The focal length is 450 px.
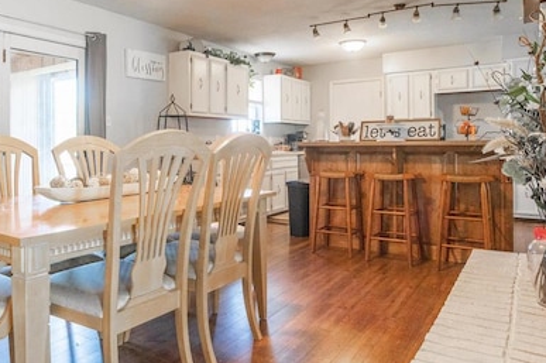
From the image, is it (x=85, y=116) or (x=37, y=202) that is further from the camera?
(x=85, y=116)

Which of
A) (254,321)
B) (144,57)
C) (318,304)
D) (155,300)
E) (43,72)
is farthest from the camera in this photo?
(144,57)

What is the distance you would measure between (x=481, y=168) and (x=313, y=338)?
2.40 meters

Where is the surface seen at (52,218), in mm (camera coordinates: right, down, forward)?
(-871, 145, 1696)

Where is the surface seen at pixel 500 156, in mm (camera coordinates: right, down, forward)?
(817, -101, 1761)

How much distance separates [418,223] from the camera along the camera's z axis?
431 centimetres

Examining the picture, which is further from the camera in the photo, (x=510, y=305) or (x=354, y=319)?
(x=354, y=319)

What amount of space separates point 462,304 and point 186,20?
4191 mm

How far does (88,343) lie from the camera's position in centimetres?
236

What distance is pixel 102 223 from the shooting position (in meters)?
1.61

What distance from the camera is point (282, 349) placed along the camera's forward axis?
2.39 meters

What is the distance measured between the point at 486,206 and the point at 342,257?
4.07 feet

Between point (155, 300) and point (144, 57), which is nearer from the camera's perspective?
point (155, 300)

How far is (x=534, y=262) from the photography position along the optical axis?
5.44 feet

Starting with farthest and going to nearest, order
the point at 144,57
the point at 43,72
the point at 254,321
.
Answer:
the point at 144,57 > the point at 43,72 > the point at 254,321

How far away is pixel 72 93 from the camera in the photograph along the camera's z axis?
13.6ft

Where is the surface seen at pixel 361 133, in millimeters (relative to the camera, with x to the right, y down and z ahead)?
(859, -489, 4590)

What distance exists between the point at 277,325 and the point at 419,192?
2.21m

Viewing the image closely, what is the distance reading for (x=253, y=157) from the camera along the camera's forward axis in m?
2.22

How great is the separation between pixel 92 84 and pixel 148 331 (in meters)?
2.61

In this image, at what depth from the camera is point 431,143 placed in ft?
13.3

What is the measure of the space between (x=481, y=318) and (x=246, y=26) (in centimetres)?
439

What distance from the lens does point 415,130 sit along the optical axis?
432 centimetres
